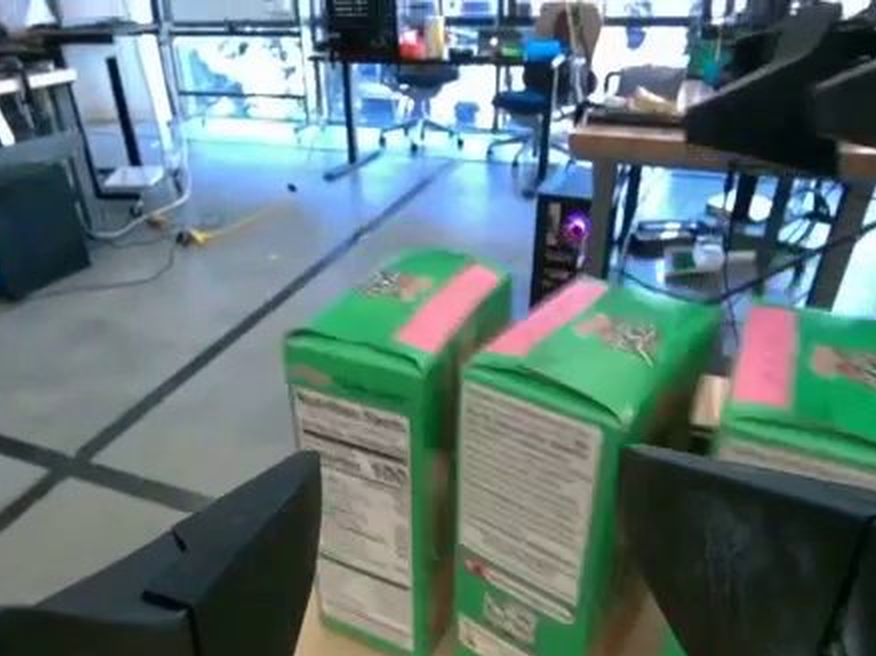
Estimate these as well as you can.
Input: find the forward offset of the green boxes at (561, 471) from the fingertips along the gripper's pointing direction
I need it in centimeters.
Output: 4 centimeters
